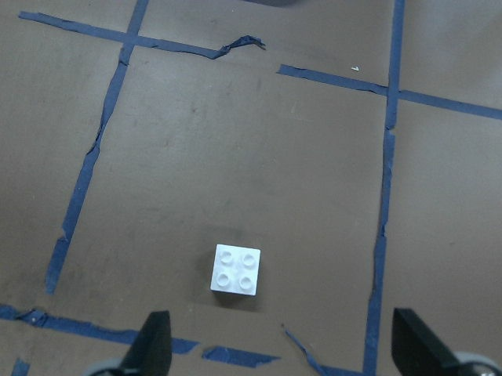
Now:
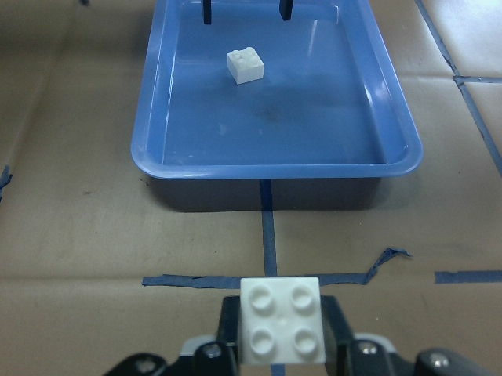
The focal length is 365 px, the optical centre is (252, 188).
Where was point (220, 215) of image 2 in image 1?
out of view
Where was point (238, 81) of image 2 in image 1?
out of view
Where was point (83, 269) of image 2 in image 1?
out of view
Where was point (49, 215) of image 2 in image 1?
out of view
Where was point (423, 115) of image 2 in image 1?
out of view
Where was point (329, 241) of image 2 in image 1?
[198, 20]
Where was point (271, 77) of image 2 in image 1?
out of view
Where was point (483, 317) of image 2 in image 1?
[307, 108]
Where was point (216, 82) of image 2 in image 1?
out of view
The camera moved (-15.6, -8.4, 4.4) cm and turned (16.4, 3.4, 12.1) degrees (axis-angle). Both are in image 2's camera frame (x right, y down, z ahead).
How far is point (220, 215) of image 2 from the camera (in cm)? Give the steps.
Same point in image 1: out of view, so can't triangulate
Depth ≈ 32.1 cm
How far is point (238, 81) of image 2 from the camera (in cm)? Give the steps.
Same point in image 1: out of view, so can't triangulate
Depth ≈ 41.0 cm
